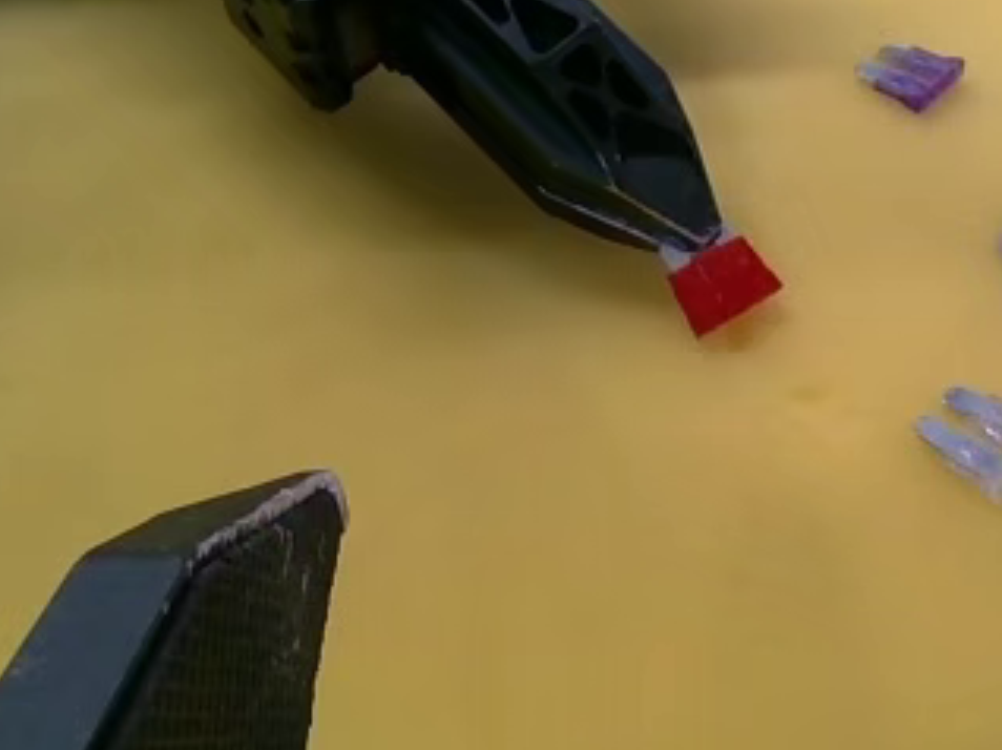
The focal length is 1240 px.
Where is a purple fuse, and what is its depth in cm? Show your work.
Pixel: (909, 74)
Endpoints: (858, 65), (947, 87)
Apparent size = sqrt((947 - 858)^2 + (87 - 65)^2) = 92 px
Real size: about 1.9 cm
Distance from the camera = focal length * real size / apparent size = 1240 * 1.9 / 92 = 25.6 cm
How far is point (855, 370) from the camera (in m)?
0.211
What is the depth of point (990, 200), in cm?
24.1
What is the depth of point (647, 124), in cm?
21.5
